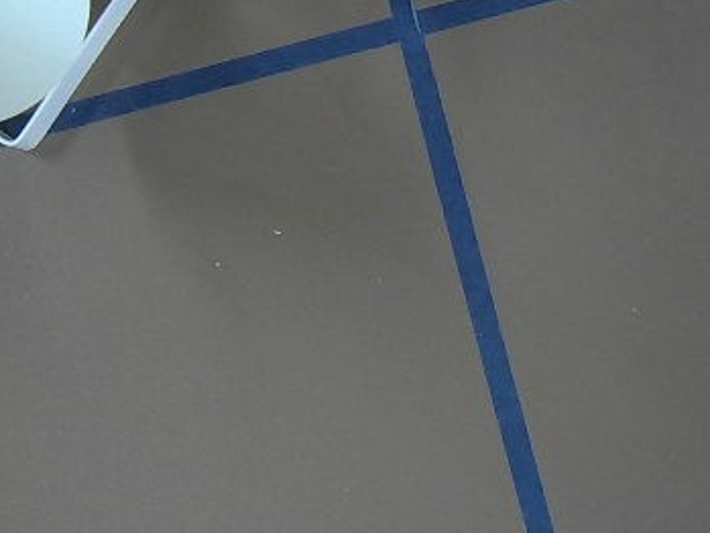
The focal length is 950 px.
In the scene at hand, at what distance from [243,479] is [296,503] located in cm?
2.2

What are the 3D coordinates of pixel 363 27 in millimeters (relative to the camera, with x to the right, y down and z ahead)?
(3, -91, 358)

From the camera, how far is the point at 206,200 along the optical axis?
0.36 meters

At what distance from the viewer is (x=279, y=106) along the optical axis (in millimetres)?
361

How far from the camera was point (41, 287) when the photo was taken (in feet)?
1.22

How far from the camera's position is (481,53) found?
0.35 meters

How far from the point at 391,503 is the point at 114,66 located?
0.20 m

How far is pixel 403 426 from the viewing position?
357mm

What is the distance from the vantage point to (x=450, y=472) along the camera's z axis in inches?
13.97

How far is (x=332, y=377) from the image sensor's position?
1.180 feet

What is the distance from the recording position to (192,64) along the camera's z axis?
0.36 metres

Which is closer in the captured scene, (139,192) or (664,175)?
(664,175)

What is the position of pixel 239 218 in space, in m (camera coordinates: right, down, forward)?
(-0.044, -0.018, 0.364)

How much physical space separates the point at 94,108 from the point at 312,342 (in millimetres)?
122

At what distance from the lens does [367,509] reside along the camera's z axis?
358mm

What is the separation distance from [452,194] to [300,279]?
0.07m

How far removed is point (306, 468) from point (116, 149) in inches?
5.55

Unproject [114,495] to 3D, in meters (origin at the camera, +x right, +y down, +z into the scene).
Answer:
(-0.090, 0.086, 0.369)

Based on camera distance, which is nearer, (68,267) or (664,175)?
(664,175)

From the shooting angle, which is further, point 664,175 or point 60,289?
point 60,289

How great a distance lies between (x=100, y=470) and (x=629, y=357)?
203 mm
